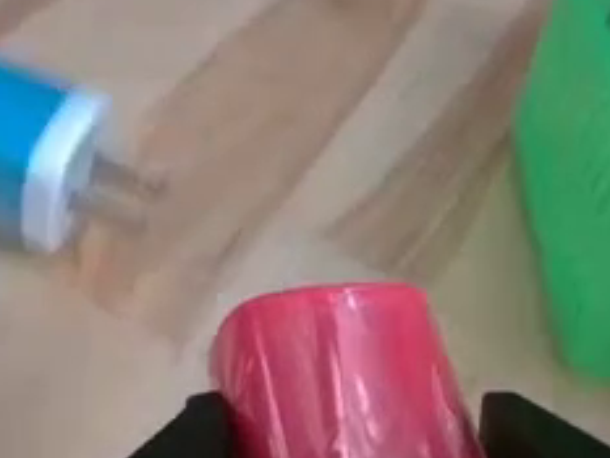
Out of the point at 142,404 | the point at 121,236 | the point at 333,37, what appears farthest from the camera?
the point at 333,37

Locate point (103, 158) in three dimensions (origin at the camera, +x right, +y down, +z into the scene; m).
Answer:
(-0.048, -0.016, 0.204)

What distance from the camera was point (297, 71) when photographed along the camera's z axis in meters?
0.251

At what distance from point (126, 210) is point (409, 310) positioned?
10.5 centimetres

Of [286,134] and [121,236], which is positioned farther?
[286,134]

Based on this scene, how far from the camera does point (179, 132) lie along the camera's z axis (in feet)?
0.727

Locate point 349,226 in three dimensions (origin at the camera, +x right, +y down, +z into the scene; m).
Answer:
(0.011, 0.000, 0.216)

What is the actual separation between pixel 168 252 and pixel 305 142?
0.185ft

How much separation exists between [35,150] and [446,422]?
102 mm

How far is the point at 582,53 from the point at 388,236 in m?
0.063

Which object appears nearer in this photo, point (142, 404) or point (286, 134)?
point (142, 404)

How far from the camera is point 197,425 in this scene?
9.4 cm

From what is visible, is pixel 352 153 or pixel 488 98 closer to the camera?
pixel 352 153

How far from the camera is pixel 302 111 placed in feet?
0.788

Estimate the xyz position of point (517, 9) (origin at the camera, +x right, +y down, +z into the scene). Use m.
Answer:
(0.075, -0.078, 0.311)

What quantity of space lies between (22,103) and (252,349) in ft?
0.293

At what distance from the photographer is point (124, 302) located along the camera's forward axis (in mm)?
182

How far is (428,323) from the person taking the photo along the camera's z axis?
112 millimetres

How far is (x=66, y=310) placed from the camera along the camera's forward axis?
0.177m

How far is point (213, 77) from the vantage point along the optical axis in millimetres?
240

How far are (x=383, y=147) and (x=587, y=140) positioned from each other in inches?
2.38

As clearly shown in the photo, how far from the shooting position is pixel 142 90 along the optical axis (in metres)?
0.228

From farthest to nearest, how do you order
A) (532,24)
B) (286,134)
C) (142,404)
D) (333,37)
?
(532,24)
(333,37)
(286,134)
(142,404)
